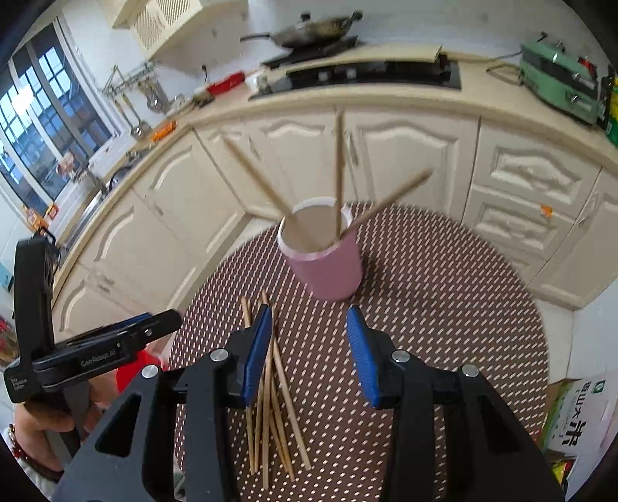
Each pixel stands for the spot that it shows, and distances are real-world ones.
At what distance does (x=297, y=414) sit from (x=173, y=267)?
3.714 ft

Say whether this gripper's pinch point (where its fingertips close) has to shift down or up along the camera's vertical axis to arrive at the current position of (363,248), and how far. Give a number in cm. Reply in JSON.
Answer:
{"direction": "up", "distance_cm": 4.1}

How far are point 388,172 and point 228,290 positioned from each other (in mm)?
586

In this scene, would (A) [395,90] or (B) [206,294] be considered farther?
(A) [395,90]

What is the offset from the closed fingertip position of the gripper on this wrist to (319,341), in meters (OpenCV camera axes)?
(0.012, 0.072, 0.149)

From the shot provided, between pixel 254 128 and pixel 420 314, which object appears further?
pixel 254 128

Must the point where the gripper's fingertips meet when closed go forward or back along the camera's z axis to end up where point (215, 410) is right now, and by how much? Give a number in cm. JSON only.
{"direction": "back", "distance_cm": 7.5}

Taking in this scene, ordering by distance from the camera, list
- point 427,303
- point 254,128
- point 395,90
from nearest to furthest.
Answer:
point 427,303 < point 395,90 < point 254,128

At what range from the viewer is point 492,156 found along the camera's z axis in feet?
1.42

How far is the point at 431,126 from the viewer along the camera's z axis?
0.48 metres

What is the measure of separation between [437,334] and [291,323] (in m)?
0.18

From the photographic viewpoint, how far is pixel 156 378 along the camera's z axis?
0.201 ft

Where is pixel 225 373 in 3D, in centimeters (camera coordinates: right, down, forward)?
(-3.0, 4.4, 7.4)

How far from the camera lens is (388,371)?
74mm

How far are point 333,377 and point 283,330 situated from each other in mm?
91

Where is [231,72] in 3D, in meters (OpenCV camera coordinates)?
(-0.509, -1.196, 1.188)

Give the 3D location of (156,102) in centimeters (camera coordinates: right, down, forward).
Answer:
(-101.7, -100.2, 111.1)

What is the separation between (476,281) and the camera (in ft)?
0.83

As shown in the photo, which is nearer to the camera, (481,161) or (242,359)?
(242,359)

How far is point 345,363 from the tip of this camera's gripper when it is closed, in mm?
160

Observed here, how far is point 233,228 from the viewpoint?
141.9cm

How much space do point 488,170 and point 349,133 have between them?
0.41 meters

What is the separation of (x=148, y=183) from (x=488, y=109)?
1.25 meters

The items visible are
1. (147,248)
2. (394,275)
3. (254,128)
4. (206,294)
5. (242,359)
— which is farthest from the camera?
(147,248)

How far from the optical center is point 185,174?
40.42 inches

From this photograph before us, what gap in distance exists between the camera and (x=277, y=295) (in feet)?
1.09

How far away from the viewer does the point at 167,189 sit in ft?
3.18
